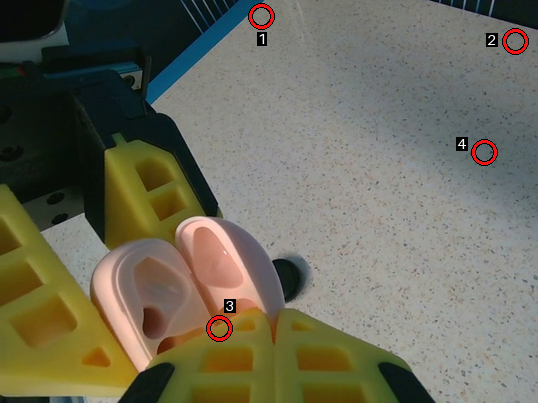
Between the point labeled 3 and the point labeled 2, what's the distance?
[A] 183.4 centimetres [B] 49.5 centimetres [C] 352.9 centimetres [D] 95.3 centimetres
B

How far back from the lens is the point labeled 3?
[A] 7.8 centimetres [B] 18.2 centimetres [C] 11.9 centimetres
A

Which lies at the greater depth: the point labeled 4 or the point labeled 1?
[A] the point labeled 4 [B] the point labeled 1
B

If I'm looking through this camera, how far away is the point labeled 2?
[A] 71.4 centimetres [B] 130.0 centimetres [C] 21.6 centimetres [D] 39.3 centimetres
D

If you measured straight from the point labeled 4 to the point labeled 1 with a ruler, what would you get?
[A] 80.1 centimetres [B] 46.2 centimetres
B

